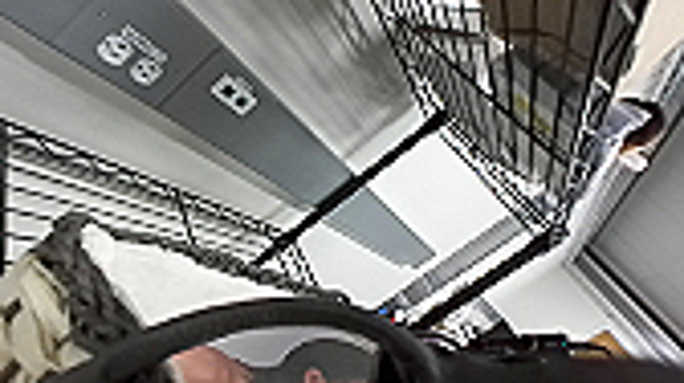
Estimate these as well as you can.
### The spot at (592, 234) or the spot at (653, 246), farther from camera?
the spot at (592, 234)

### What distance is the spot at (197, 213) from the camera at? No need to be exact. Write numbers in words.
twenty-nine inches

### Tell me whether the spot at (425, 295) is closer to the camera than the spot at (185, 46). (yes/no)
no

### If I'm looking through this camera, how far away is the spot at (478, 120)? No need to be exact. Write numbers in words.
twenty-three inches

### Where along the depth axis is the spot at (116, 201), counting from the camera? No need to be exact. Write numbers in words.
twenty-four inches

